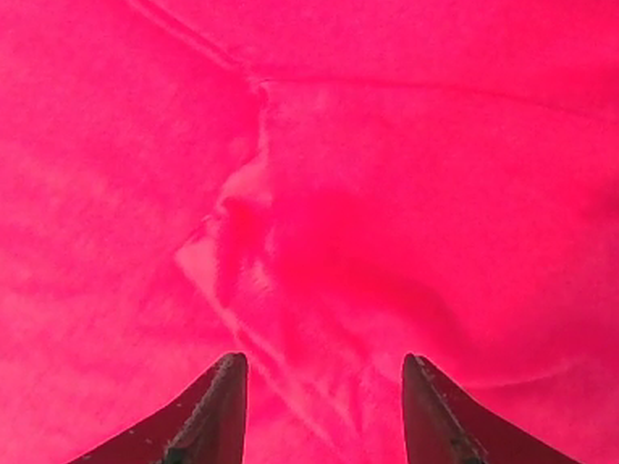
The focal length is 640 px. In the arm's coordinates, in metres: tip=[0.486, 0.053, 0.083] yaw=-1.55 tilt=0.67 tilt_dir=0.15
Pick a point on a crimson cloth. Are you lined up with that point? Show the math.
Crimson cloth: at (131, 134)
Going straight down, the gripper lands at: (343, 308)
Error right in the picture ≈ -0.072 m
Error up in the picture ≈ 0.057 m
Picture right, in the arm's axes = (cos(yaw), sin(yaw)) = (cos(-1.55), sin(-1.55)) = (0.021, -1.000)
Picture up, in the arm's axes = (-sin(yaw), cos(yaw)) = (1.000, 0.021)
Move = error right × picture right + error up × picture up = -0.072 × (0.021, -1.000) + 0.057 × (1.000, 0.021) = (0.055, 0.073) m
Goal = tip + move = (0.486, 0.053) + (0.055, 0.073) = (0.541, 0.126) m
Length of the move = √(0.055² + 0.073²) = 0.091 m
Lined up (within 0.02 m)? 0.091 ≥ 0.02, so no
